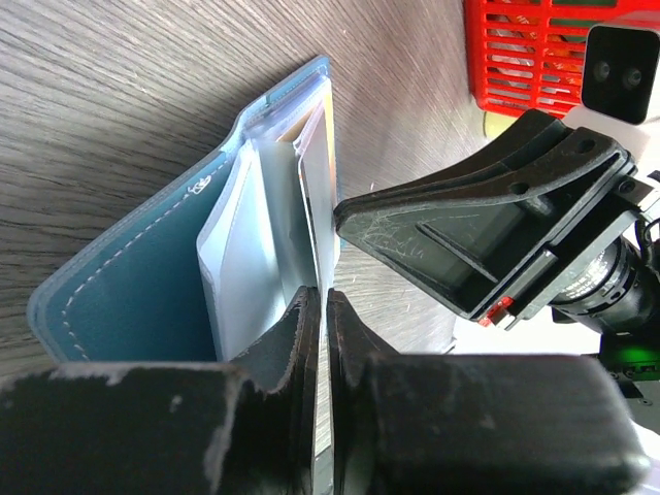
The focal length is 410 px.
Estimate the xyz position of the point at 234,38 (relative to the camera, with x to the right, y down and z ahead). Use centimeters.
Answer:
(-3.2, -7.0, 13.3)

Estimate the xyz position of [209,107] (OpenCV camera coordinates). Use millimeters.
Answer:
(-39, -46, 131)

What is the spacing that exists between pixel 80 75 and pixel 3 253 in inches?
1.75

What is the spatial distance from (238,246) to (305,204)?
27 mm

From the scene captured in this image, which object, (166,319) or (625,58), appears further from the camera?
(625,58)

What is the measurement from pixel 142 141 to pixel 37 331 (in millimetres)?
55

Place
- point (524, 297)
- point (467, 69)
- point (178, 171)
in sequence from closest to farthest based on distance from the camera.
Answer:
point (178, 171)
point (524, 297)
point (467, 69)

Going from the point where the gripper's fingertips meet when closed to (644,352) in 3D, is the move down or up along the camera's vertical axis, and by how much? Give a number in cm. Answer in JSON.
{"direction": "down", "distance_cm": 4.2}

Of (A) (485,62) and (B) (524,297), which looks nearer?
(B) (524,297)

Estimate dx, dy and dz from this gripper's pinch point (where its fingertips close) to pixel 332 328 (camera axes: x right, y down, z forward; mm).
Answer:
(4, 2, -47)

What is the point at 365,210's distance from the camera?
0.574 feet

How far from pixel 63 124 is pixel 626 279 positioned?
25.5cm

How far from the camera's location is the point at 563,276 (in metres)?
0.18

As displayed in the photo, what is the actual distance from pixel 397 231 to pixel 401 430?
0.502 feet

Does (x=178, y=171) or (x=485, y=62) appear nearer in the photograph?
(x=178, y=171)

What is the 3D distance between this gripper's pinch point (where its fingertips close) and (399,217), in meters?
0.05

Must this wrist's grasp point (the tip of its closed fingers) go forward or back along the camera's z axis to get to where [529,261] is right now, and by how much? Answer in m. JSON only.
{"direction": "forward", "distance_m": 0.036}

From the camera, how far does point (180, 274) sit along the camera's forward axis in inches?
4.34

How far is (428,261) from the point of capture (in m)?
0.19

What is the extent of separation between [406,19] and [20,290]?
0.25 metres

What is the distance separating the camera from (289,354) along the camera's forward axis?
3.32 inches

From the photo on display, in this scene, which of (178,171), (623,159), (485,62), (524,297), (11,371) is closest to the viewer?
(11,371)

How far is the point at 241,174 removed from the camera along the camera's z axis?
11.5cm

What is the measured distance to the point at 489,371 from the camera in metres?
0.03

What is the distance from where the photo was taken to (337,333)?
0.319 ft

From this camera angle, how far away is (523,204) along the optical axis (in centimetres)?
18.0

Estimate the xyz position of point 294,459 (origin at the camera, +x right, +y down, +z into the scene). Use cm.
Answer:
(-0.6, 3.5, 6.7)
